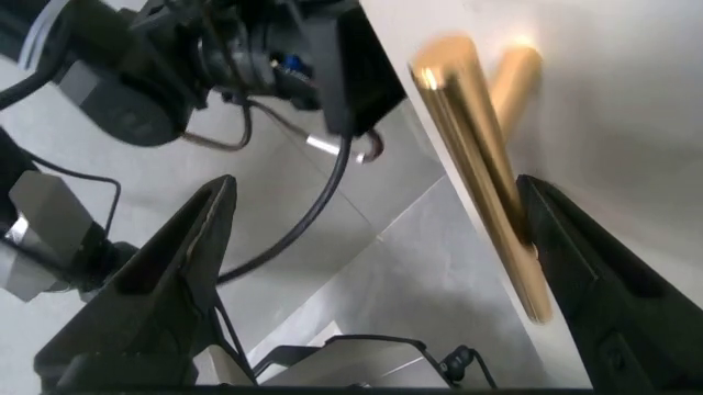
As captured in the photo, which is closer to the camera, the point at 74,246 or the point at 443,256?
the point at 74,246

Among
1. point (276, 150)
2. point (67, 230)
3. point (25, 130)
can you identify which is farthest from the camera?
point (276, 150)

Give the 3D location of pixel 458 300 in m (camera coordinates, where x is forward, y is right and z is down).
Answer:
(0.723, 0.219, 0.212)

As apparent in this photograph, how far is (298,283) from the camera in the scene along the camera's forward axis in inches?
34.10

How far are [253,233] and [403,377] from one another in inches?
15.65

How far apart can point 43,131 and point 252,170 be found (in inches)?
11.42

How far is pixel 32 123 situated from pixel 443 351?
75.7cm

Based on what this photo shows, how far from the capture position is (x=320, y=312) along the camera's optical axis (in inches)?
35.79

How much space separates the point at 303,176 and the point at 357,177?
120 mm

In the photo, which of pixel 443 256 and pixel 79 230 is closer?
pixel 79 230

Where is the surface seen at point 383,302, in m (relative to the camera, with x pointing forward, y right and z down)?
(0.820, 0.078, 0.245)

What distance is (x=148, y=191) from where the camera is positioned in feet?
1.92

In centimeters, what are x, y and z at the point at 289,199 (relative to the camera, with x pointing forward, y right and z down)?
(70.8, -11.9, 0.7)

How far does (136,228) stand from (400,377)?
49.4 centimetres

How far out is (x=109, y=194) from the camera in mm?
563

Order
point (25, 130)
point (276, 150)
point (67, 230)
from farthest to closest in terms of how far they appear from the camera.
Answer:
point (276, 150), point (25, 130), point (67, 230)

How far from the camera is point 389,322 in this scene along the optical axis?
31.03 inches

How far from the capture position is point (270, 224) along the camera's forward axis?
72.5cm

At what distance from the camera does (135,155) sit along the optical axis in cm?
54.5

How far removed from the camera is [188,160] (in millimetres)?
581

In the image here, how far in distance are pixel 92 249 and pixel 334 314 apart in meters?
0.61

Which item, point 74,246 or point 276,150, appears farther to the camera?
point 276,150

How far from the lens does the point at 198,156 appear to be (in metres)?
0.58
